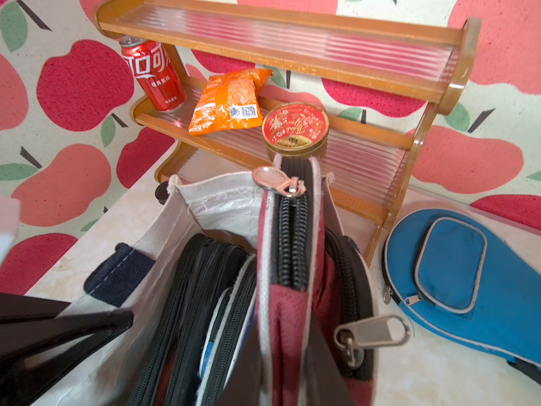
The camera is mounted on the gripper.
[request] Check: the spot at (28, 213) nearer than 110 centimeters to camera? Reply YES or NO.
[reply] YES
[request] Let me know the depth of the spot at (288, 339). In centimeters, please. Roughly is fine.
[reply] 7 centimeters
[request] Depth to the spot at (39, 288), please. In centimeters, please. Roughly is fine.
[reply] 48 centimeters
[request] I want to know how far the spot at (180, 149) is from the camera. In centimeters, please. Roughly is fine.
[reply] 59 centimeters
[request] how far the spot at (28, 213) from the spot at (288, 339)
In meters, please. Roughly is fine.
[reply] 0.66 meters
